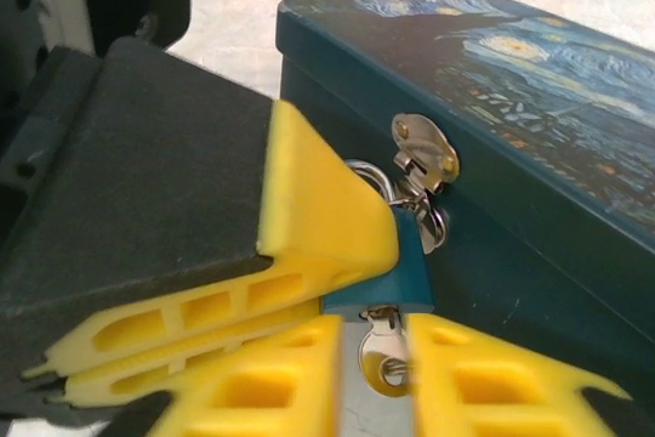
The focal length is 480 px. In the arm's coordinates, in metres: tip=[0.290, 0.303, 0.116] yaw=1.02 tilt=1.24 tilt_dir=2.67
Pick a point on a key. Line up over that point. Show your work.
Key: pixel (383, 357)
Where the gripper would land: (377, 346)
Error right in the image ≈ 0.000 m
Error up in the image ≈ -0.002 m
Image right, in the arm's axes = (cos(yaw), sin(yaw)) = (cos(1.02), sin(1.02)) = (0.523, 0.852)
Image up, in the arm's axes = (-sin(yaw), cos(yaw)) = (-0.852, 0.523)
Move = error right · image right + error up · image up = 0.000 · (0.523, 0.852) + (-0.002) · (-0.852, 0.523) = (0.002, -0.001) m
Goal = tip + move = (0.290, 0.303) + (0.002, -0.001) = (0.292, 0.302) m
Length of the move = √(0.002² + (-0.001)²) = 0.002 m
Lined up already (within 0.02 m)? 0.002 < 0.02, so yes
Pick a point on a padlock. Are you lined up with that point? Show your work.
Padlock: pixel (402, 273)
Where the gripper would land: (377, 346)
Error right in the image ≈ 0.006 m
Error up in the image ≈ 0.013 m
Image right, in the arm's axes = (cos(yaw), sin(yaw)) = (cos(1.02), sin(1.02)) = (0.523, 0.852)
Image up, in the arm's axes = (-sin(yaw), cos(yaw)) = (-0.852, 0.523)
Move = error right · image right + error up · image up = 0.006 · (0.523, 0.852) + 0.013 · (-0.852, 0.523) = (-0.008, 0.012) m
Goal = tip + move = (0.290, 0.303) + (-0.008, 0.012) = (0.282, 0.315) m
Length of the move = √((-0.008)² + 0.012²) = 0.014 m
Lined up (within 0.02 m)? 0.014 < 0.02, so yes
